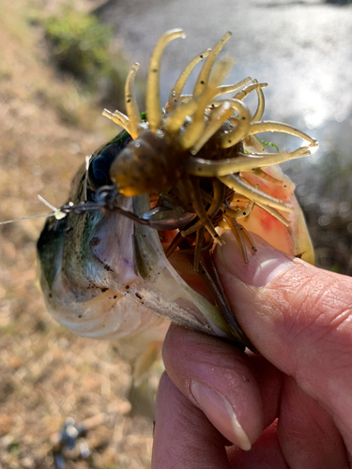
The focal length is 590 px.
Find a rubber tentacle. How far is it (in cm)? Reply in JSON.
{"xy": [155, 79], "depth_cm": 14.1}
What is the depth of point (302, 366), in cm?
17.7
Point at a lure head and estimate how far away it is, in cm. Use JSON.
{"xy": [146, 165], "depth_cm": 14.3}
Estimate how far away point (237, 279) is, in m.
0.18
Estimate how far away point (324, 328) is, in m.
0.17
